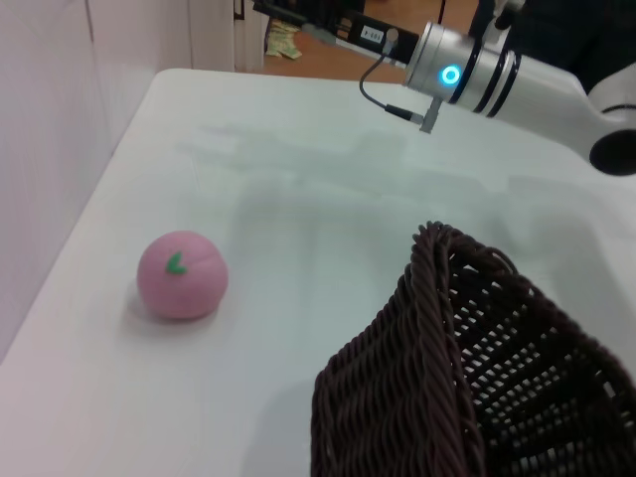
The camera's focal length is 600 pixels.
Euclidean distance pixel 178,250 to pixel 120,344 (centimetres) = 8.5
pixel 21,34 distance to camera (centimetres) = 41.6
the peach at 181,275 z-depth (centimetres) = 44.8
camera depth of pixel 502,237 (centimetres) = 60.5
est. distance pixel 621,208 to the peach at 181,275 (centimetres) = 48.8
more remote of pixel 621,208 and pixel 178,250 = pixel 621,208
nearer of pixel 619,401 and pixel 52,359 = pixel 619,401
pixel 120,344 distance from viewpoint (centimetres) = 46.1
